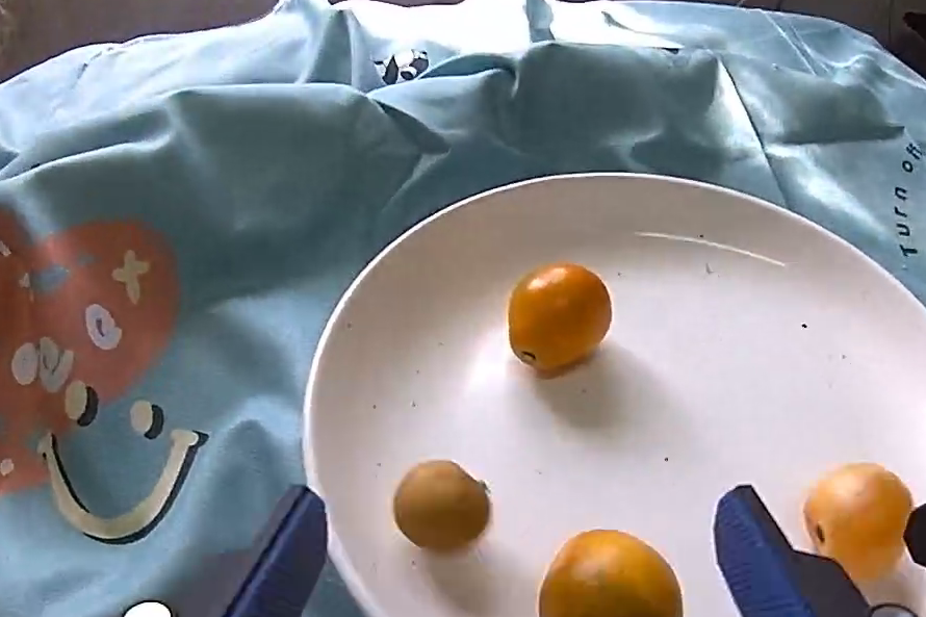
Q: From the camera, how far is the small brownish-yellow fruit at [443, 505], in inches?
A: approx. 6.9 inches
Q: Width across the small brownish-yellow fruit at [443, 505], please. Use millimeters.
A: approx. 28 millimeters
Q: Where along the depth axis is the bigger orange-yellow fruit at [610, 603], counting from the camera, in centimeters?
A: approx. 14.7 centimeters
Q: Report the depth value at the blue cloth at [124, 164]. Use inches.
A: approx. 9.0 inches
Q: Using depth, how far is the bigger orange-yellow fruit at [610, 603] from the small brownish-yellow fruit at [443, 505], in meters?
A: approx. 0.055 meters
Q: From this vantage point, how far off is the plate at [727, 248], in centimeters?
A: approx. 29.4 centimeters
